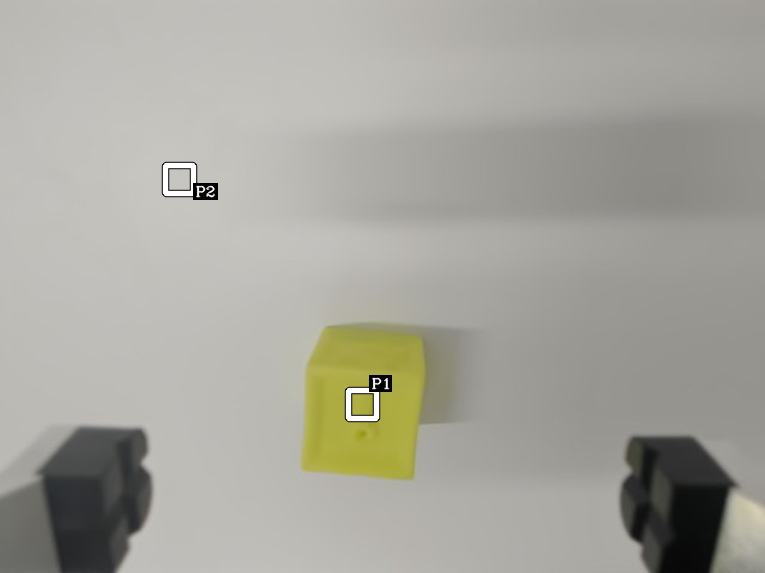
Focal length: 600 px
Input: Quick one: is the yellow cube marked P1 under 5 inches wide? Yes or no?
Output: yes
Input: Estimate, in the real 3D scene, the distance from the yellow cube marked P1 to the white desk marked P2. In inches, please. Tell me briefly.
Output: About 5.7 inches.
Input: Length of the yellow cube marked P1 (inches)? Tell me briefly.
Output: It's about 3.0 inches long.
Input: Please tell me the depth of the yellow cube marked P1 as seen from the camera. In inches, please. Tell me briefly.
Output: 11.0 inches or so.
